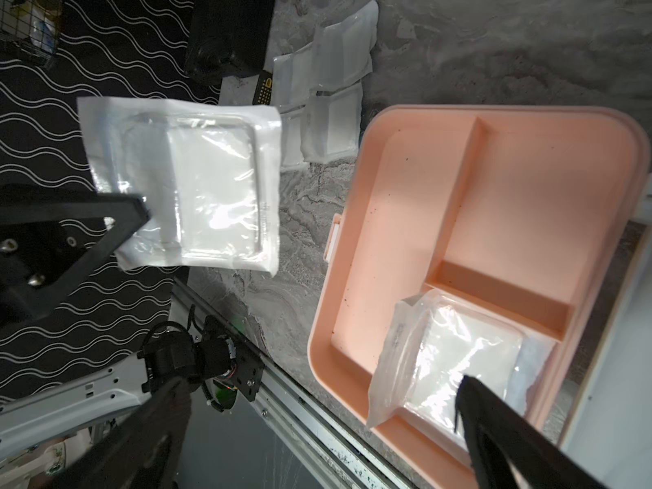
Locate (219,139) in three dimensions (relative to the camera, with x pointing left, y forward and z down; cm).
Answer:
(6.7, 17.3, -6.2)

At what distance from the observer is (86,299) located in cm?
59.9

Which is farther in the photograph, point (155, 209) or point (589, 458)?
point (589, 458)

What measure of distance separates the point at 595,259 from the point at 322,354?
0.659 feet

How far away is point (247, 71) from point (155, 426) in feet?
1.924

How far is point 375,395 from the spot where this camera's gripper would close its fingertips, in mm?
111

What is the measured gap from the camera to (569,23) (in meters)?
0.241

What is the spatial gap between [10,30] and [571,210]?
25.52 inches

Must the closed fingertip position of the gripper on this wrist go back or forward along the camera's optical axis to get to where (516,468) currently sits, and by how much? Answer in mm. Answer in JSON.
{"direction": "back", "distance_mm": 28}

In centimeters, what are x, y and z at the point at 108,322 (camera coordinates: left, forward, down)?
(50.4, 63.9, 16.8)

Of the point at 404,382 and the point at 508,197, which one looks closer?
the point at 508,197

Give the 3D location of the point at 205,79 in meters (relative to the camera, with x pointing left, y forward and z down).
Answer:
(0.275, 0.620, -0.352)

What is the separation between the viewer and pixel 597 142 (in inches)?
5.75

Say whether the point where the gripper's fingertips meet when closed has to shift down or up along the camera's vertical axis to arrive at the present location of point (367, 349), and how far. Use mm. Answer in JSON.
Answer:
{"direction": "down", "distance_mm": 34}

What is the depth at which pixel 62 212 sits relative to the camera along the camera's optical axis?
6.48 inches

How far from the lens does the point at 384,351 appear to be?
0.183 meters

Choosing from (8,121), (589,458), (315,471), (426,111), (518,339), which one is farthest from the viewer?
(8,121)

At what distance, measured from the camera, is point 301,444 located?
0.405 m

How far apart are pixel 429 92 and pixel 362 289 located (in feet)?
0.769

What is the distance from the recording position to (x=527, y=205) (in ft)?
0.550

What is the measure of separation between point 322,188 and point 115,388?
0.398 m

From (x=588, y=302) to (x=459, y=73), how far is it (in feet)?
0.844

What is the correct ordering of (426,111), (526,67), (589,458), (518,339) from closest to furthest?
(518,339) → (426,111) → (589,458) → (526,67)

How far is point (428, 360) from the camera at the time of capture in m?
0.199

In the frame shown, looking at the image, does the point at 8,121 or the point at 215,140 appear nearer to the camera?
the point at 215,140

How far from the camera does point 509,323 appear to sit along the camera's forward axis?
0.543ft

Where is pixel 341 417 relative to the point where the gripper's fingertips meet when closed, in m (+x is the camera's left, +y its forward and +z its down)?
(-0.020, 0.272, 0.165)
